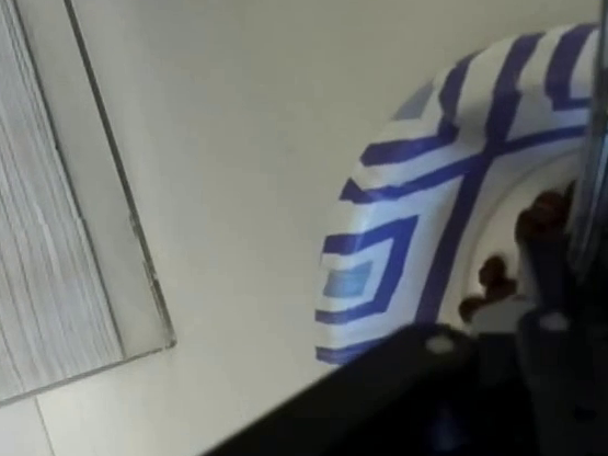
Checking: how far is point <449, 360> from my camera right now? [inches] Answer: Looks like 4.5 in.
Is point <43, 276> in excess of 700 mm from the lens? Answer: no
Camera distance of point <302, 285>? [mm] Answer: That's 268 mm.
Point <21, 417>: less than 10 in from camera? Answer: no
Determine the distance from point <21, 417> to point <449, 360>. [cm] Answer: Estimated: 29.2 cm.
